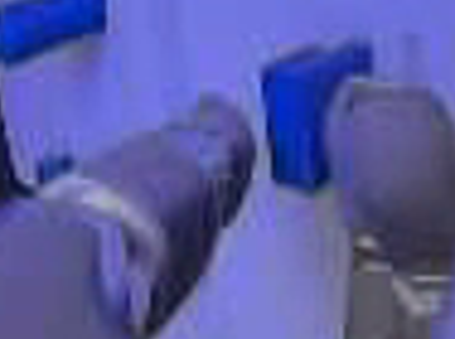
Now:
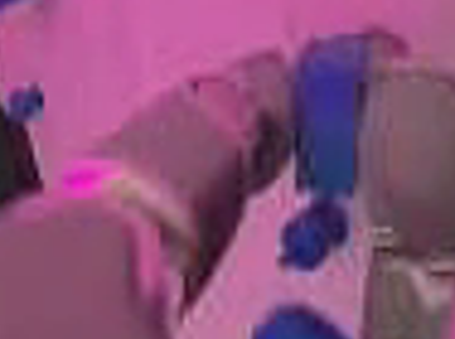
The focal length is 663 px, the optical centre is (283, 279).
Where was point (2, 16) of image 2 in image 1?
[35, 67]
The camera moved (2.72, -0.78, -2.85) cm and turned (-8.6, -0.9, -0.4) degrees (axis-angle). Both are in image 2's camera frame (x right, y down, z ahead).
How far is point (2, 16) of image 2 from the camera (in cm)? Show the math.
Same point in image 1: (35, 67)
Lens distortion: too large to triangulate
Depth ≈ 27.5 cm
